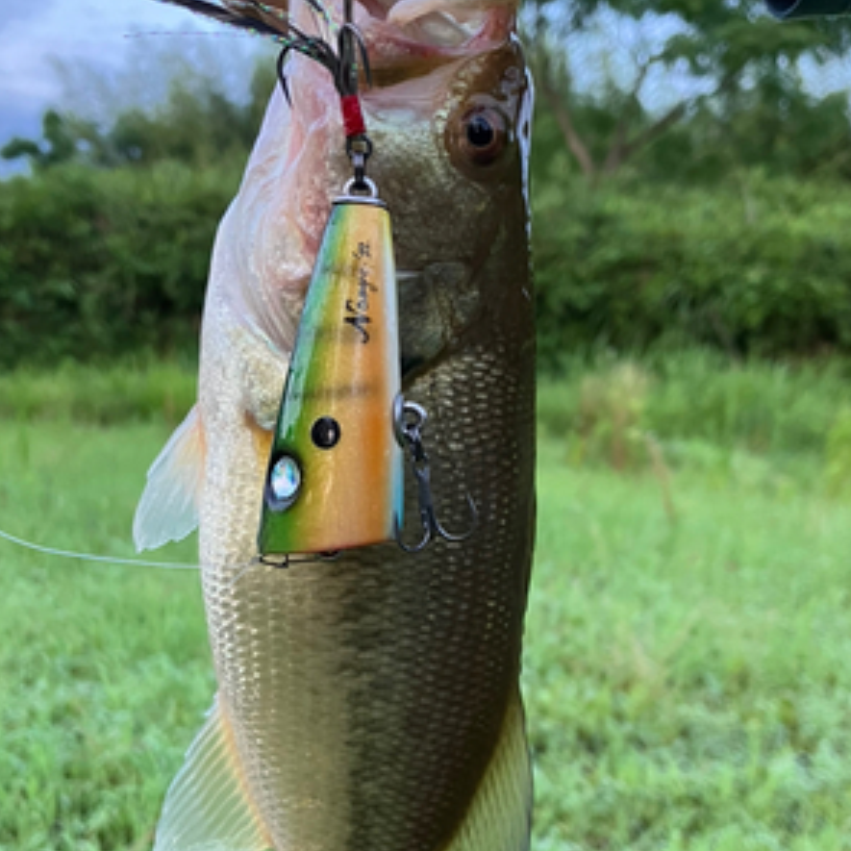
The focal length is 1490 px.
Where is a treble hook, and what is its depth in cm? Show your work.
Location: (422, 477)
Opposite edges: (402, 396), (439, 538)
Size in pixels = sqrt((439 - 402)^2 + (538 - 396)^2) = 147 px
Actual size ≈ 2.8 cm
Distance = focal length * actual size / size in pixels = 1490 * 2.8 / 147 = 28.4 cm
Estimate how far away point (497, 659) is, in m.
0.322
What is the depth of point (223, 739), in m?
0.343
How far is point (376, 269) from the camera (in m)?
0.260
